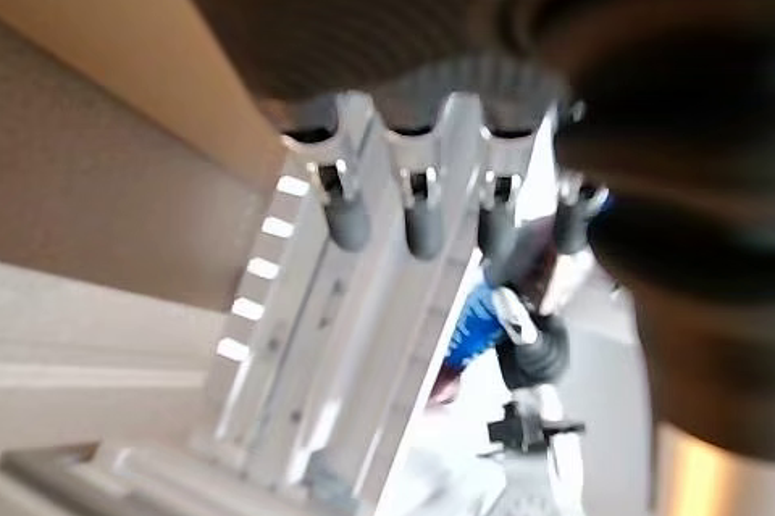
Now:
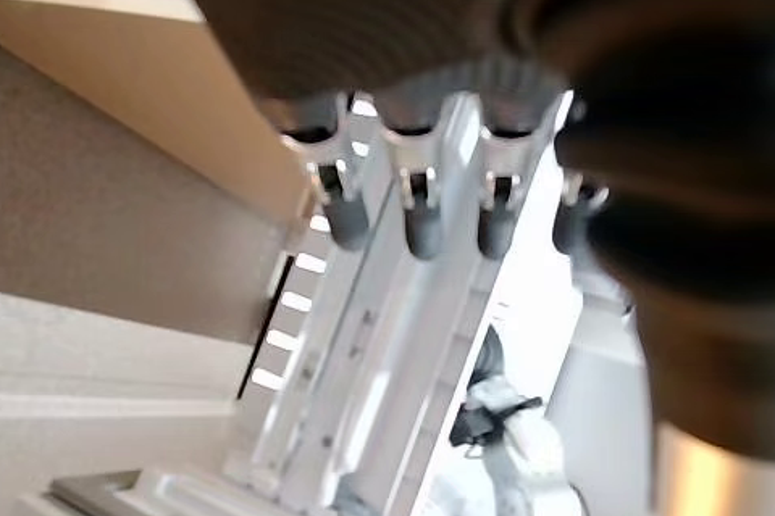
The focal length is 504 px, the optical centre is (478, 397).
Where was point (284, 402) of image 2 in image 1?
[250, 373]
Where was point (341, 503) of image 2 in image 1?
[311, 478]
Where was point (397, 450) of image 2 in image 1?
[368, 426]
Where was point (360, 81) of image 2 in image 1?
on the gripper
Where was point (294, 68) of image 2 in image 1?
on the gripper
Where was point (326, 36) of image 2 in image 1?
on the gripper
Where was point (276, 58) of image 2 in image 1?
on the gripper
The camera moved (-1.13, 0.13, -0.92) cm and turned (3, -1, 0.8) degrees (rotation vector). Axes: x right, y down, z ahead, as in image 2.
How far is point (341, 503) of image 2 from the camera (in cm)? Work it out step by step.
Match in image 1: (311, 478)
Lens distortion: small
With the camera's turn undone = (311, 478) rotated by (-3, 1, -0.8) degrees = (320, 507)
Shift in x = 320 − 341 = -21 px
Pixels from centre = 320 − 478 = -158 px
Depth = (focal length × move right − pixels from centre × move ahead) / shift = (504 × (-1.13) − (-158) × (-0.92)) / (-21) = (-569.52 − 145.36) / (-21) = -714.88 / (-21) = 34.0 cm
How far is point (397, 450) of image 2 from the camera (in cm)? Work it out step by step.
Match in image 1: (368, 426)
Lens distortion: small
With the camera's turn undone = (368, 426) rotated by (-3, 1, -0.8) degrees = (377, 454)
Shift in x = 377 − 397 = -20 px
Pixels from centre = 377 − 478 = -101 px
Depth = (focal length × move right − pixels from centre × move ahead) / shift = (504 × (-1.13) − (-101) × (-0.92)) / (-20) = (-569.52 − 92.92) / (-20) = -662.44 / (-20) = 33.1 cm
